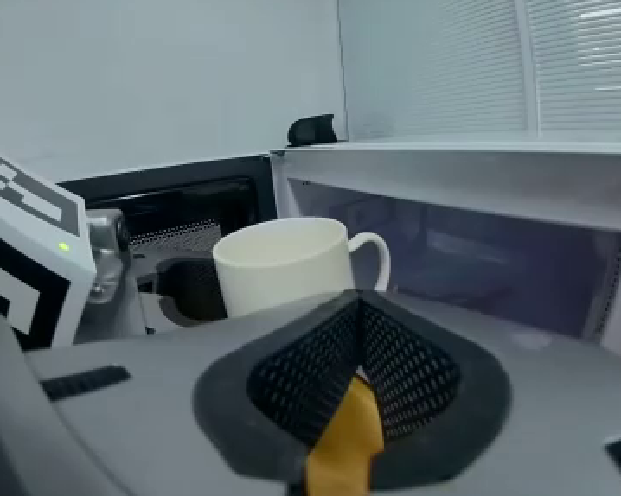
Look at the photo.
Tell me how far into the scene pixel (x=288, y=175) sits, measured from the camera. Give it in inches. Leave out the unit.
11
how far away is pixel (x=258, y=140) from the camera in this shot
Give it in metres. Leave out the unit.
1.56
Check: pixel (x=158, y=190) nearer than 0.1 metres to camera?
no
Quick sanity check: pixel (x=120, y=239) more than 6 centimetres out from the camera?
yes
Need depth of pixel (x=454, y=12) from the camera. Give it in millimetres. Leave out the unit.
656
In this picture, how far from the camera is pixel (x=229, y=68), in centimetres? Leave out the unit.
133
